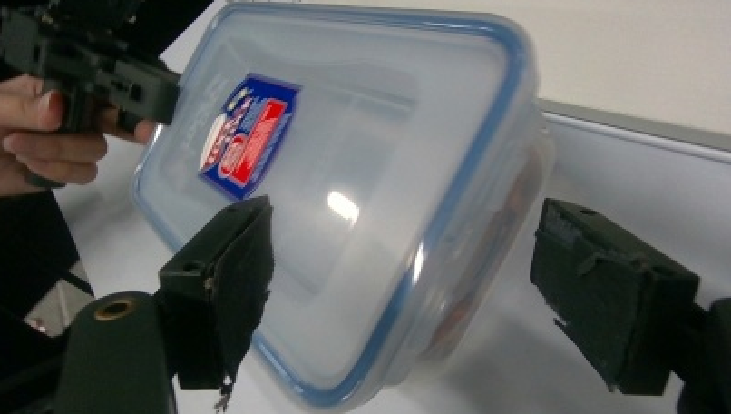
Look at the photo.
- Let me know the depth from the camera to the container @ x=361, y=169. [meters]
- Around 0.13 m.
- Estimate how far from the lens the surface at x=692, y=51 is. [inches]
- Around 6 in.
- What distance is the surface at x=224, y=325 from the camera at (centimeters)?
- Around 7 cm.
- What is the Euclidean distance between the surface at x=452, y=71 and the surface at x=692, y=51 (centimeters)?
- Around 11 cm.
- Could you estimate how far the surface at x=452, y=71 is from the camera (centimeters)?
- Around 12 cm.
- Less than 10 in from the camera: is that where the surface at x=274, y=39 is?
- Yep.
